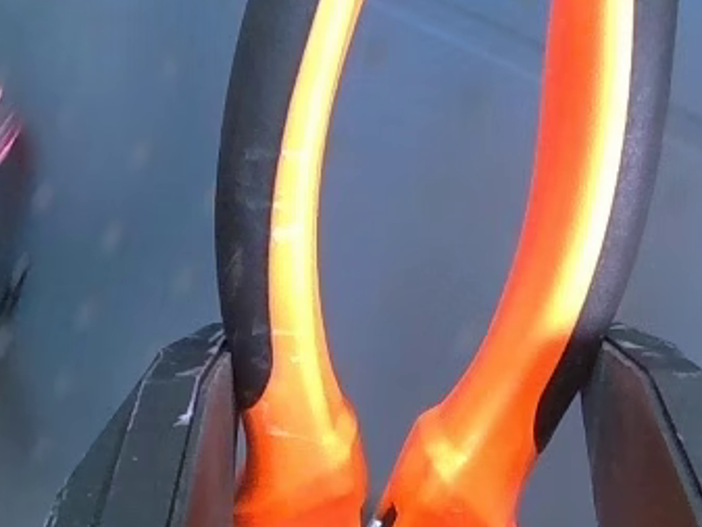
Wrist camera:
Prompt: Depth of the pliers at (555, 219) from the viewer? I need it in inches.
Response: 5 inches

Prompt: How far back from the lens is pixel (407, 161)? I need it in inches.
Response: 8 inches

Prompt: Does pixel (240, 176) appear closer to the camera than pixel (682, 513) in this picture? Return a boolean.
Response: false

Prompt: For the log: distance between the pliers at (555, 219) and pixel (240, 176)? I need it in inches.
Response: 2 inches

